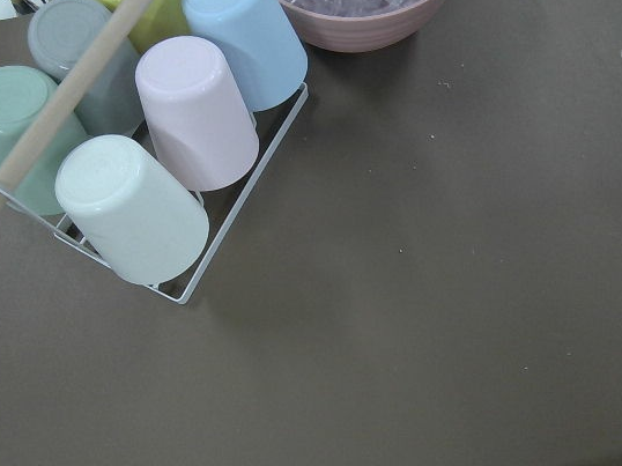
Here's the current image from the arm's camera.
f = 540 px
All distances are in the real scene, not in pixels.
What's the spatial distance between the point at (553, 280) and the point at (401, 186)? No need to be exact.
Somewhere around 15 cm.

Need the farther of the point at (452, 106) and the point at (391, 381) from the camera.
The more distant is the point at (452, 106).

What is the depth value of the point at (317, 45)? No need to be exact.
Around 48 cm.

